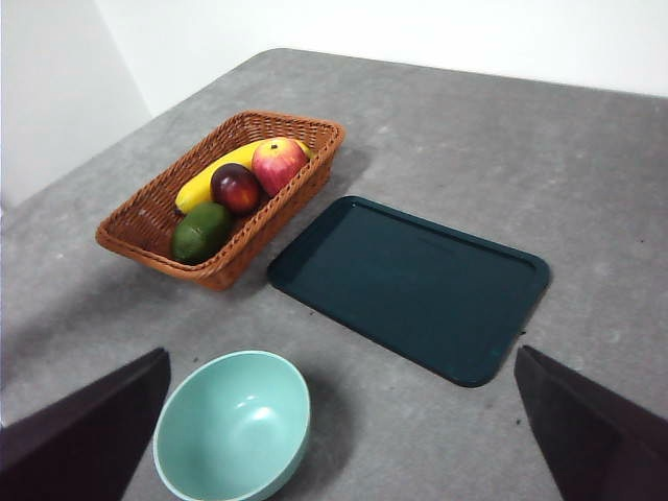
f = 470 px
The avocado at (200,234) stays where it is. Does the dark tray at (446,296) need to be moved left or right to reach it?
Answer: left
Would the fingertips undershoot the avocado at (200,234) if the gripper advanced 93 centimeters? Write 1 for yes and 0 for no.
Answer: 0
